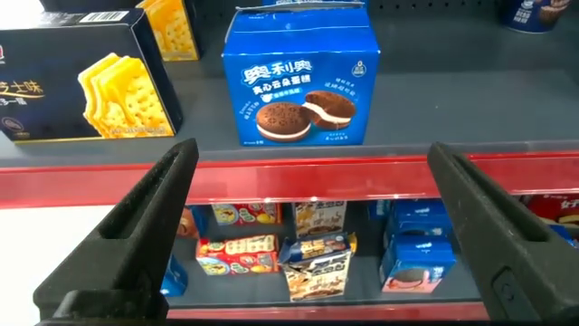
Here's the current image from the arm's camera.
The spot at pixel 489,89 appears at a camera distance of 33 cm.
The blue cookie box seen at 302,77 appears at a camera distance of 24 cm.
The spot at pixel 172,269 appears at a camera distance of 55 cm.
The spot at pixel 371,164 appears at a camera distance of 28 cm.
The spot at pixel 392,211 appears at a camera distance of 58 cm.
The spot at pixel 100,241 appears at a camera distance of 8 cm.
